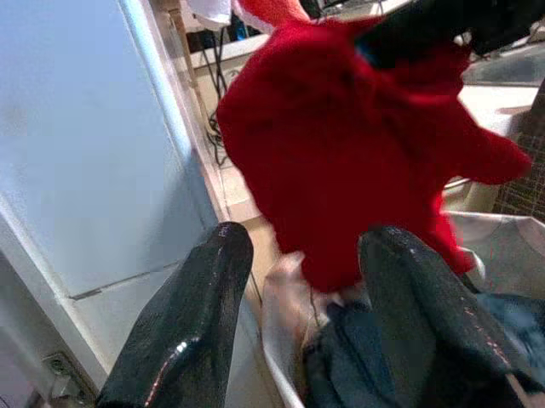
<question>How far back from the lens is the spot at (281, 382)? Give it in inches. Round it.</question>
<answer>12 inches</answer>
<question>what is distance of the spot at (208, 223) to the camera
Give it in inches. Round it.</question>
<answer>11 inches</answer>
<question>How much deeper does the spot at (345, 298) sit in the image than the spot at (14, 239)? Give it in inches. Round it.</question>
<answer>6 inches</answer>
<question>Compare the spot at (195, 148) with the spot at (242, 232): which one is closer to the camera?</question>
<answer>the spot at (242, 232)</answer>
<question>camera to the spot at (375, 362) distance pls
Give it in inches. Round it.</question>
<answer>13 inches</answer>
